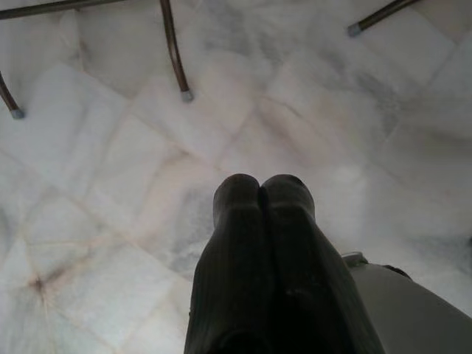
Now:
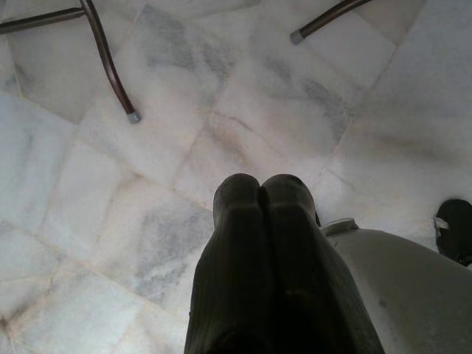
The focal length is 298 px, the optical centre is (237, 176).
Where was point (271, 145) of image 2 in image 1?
[319, 133]
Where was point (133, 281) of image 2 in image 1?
[168, 256]
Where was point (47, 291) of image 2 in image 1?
[84, 258]
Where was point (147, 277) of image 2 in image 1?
[183, 253]
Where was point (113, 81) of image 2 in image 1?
[175, 60]
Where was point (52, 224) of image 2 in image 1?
[96, 193]
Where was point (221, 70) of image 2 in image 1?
[276, 58]
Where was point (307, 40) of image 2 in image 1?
[364, 34]
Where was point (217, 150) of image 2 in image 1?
[265, 133]
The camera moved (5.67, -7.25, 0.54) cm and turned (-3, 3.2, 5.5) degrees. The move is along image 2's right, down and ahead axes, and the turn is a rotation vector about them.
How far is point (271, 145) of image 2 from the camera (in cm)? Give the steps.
Match in image 1: (319, 133)
Lens distortion: small
With the camera's turn undone = (319, 133) rotated by (3, -3.2, -5.5) degrees = (297, 111)
Shift in y = 111 - 145 = -34 px
Pixels from centre = 111 - 176 = -65 px
Depth = (focal length * move down - pixels from centre * move ahead) / shift = (298 * (-7.25) - (-65) * 0.54) / (-34) = (-2160.5 - (-35.1)) / (-34) = -2125.4 / (-34) = 62.5 cm
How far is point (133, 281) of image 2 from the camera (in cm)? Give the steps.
Match in image 1: (168, 256)
Lens distortion: small
With the camera's turn undone = (168, 256) rotated by (3, -3.2, -5.5) degrees = (159, 247)
Shift in y = 247 - 281 = -34 px
Pixels from centre = 247 - 176 = 71 px
Depth = (focal length * move down - pixels from centre * move ahead) / shift = (298 * (-7.25) - 71 * 0.54) / (-34) = (-2160.5 - 38.34) / (-34) = -2198.84 / (-34) = 64.7 cm
